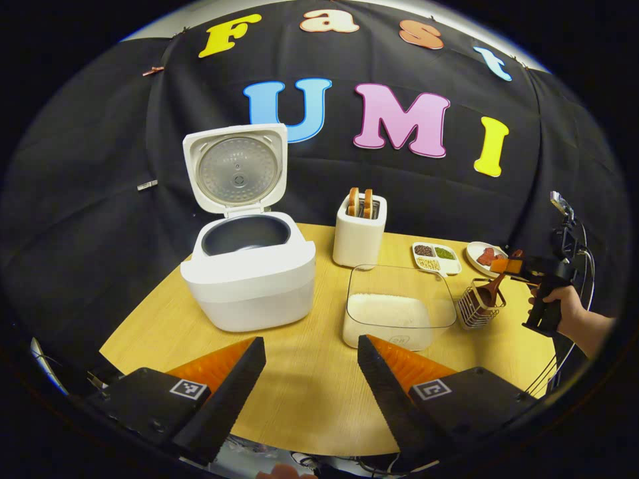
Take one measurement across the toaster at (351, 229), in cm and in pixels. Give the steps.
True size ≈ 12.2 cm
Endpoints: (334, 228), (383, 233)
Size in the image = sqrt((383 - 334)^2 + (233 - 228)^2) = 49 px
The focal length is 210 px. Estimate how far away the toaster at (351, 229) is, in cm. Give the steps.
Distance from the camera = focal length * true size / size in the image = 210 * 12.2 / 49 = 52.3 cm
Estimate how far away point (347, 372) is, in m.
0.31
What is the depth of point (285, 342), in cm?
37.1
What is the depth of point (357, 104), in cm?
56.1
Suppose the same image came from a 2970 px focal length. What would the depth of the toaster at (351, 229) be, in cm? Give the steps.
Distance from the camera = focal length * true size / size in the image = 2970 * 12.2 / 49 = 739.5 cm
